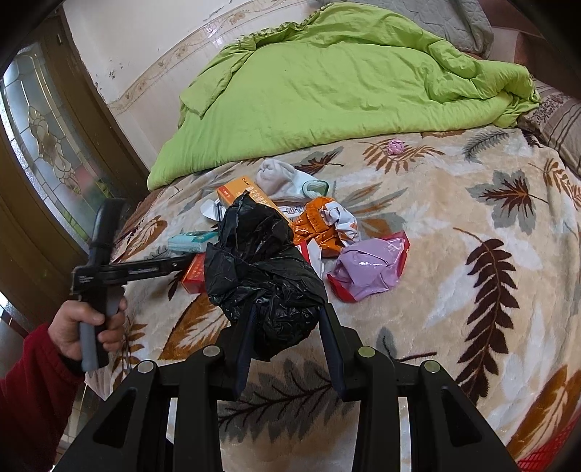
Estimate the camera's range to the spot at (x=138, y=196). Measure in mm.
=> The camera is 988 mm from the spot at (x=138, y=196).
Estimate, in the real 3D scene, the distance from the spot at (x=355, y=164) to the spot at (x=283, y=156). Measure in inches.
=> About 7.9 in apart.
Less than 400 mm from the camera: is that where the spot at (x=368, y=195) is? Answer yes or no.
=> Yes.
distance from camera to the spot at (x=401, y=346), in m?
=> I'd estimate 0.139 m.
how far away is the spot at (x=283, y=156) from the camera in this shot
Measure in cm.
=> 50.7 cm, roughly.
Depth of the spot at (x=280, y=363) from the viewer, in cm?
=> That's 16.4 cm.
